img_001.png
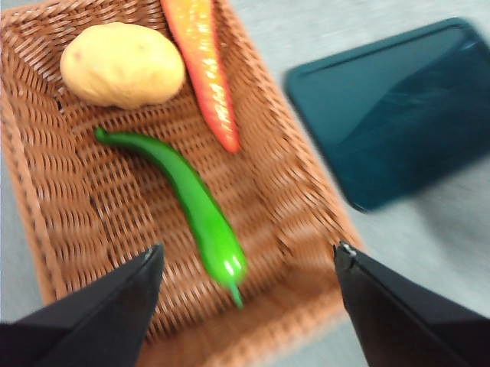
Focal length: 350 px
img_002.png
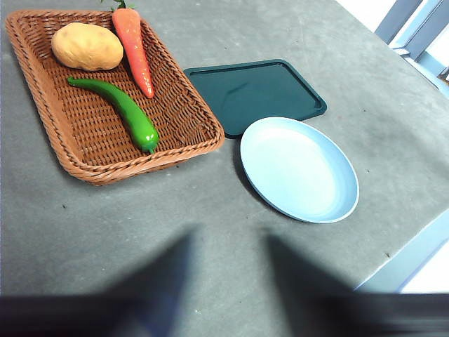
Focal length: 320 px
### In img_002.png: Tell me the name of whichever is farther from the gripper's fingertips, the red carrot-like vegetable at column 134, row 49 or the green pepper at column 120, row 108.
The red carrot-like vegetable

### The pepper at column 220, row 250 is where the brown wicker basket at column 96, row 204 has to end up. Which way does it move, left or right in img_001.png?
Right

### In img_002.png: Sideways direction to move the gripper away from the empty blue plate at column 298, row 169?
Left

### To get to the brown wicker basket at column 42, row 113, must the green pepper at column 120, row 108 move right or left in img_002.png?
Left

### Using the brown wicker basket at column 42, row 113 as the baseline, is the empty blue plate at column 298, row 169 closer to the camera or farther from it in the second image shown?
Farther

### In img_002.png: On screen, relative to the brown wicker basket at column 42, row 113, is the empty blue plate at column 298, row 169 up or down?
Down

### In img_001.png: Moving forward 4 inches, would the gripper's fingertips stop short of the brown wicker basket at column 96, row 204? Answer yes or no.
Yes

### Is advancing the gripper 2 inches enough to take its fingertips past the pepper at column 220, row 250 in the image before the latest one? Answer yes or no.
No

